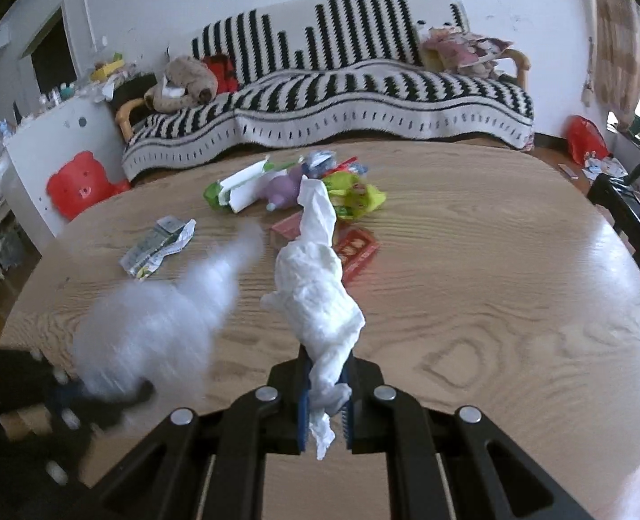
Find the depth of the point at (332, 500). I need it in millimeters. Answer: About 119 mm.
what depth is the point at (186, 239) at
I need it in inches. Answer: About 12.5 in.
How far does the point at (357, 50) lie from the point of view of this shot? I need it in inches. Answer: About 40.2 in.
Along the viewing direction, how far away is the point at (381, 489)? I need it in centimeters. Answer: About 12.0 cm.
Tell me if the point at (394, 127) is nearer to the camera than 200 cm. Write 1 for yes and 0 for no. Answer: 1
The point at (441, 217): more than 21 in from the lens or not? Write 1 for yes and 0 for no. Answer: 0
